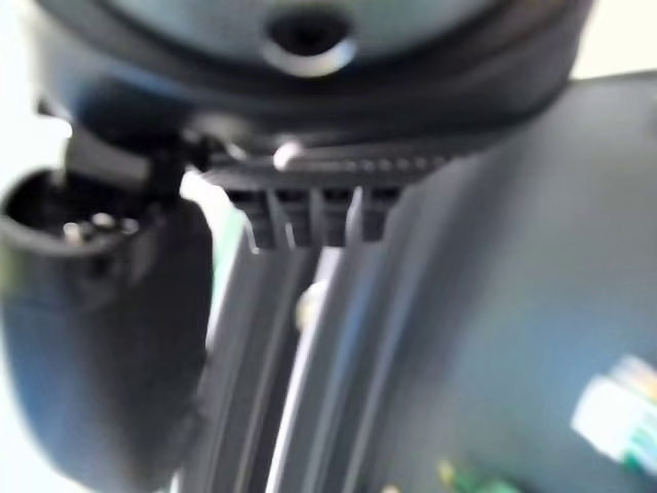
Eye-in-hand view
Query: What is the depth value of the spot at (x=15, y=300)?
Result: Around 6.7 centimeters
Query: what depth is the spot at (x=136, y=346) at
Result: Around 8.5 centimeters
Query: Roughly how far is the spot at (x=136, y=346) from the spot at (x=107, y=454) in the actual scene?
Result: Around 4.9 centimeters
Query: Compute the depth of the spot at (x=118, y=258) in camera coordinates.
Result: Around 6.7 centimeters
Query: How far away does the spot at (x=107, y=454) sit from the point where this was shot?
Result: Around 10.2 centimeters
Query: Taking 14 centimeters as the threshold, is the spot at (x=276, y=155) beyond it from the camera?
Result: No
